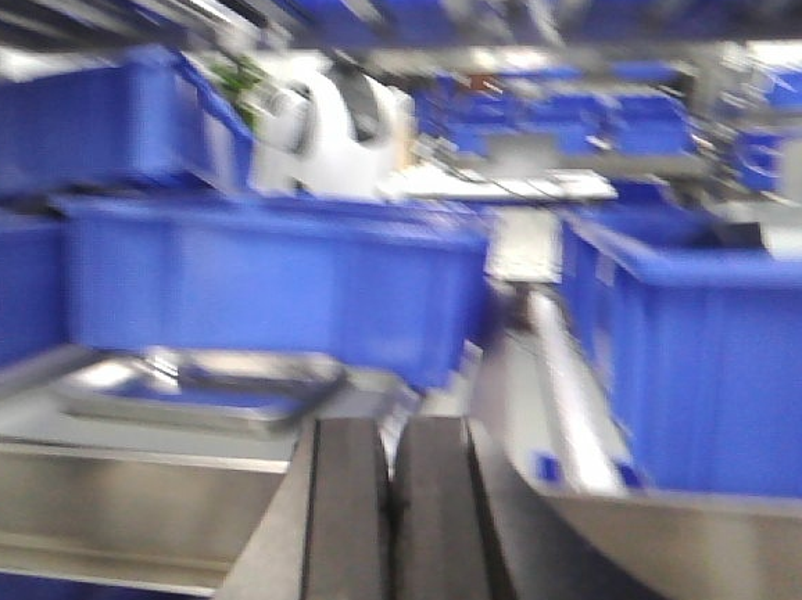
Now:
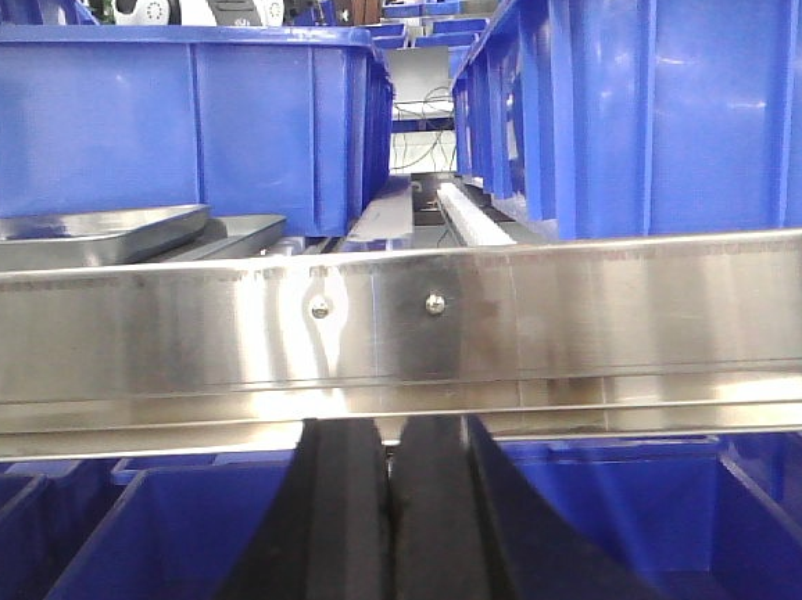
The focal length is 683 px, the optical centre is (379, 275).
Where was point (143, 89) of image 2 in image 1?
[297, 267]
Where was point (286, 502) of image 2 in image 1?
on the gripper
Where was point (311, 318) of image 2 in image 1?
hidden
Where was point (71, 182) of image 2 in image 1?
[232, 330]
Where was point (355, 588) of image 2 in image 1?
on the gripper
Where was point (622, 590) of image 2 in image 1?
on the gripper
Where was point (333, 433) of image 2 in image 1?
on the gripper
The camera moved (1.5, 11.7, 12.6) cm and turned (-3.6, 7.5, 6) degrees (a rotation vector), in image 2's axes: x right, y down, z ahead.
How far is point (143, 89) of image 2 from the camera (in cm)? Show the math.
In image 1: (297, 267)
Lens distortion: small
With the camera's turn undone = (297, 267) rotated by (3.6, -7.5, -6) degrees = (201, 237)
Parallax in y = 237 - 89 = 148 px
Pixels from centre = 237 - 275 = -38 px
Depth = (focal length * move down - pixels from centre * move ahead) / parallax = (683 * 11.7 - (-38) * 12.6) / 148 = (7991.1 - (-478.8)) / 148 = 8469.9 / 148 = 57.2 cm
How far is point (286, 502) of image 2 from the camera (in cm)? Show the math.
In image 1: it moves with the camera, so can't triangulate
Depth by eye ~ 9.1 cm
